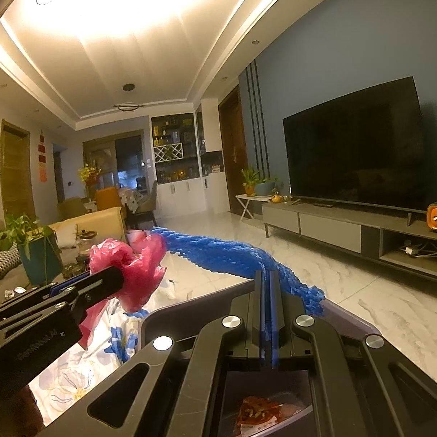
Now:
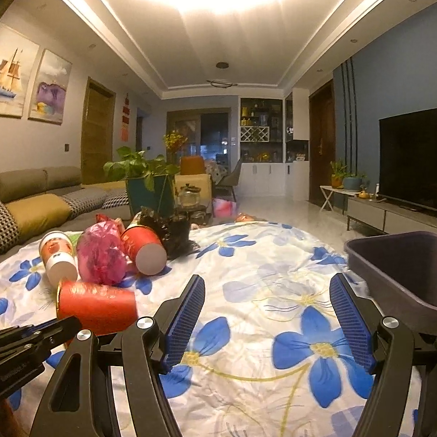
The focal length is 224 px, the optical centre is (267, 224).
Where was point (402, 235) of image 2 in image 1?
[228, 292]
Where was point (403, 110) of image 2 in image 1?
[308, 105]
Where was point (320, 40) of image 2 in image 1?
[222, 47]
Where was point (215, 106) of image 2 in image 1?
[127, 130]
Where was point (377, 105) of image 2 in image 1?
[282, 104]
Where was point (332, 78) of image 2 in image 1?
[238, 83]
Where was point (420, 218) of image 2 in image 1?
[334, 215]
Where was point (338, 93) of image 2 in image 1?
[244, 98]
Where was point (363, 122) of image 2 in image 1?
[269, 124]
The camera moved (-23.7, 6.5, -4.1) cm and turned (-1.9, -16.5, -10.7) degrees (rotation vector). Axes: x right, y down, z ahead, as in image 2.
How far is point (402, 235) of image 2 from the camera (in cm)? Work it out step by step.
In image 1: (228, 292)
Lens distortion: too large to triangulate
Depth by eye ≈ 36.5 cm
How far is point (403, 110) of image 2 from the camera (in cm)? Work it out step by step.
In image 1: (308, 105)
Lens distortion: too large to triangulate
Depth by eye ≈ 178.2 cm
